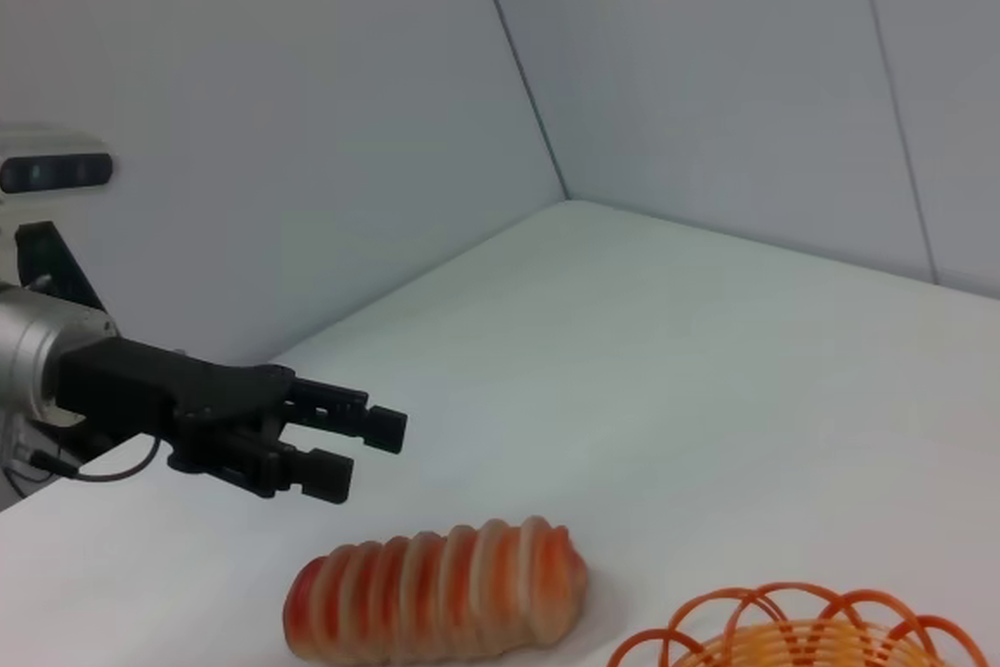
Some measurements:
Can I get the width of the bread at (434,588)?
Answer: around 6.2 cm
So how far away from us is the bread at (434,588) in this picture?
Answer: around 49.1 cm
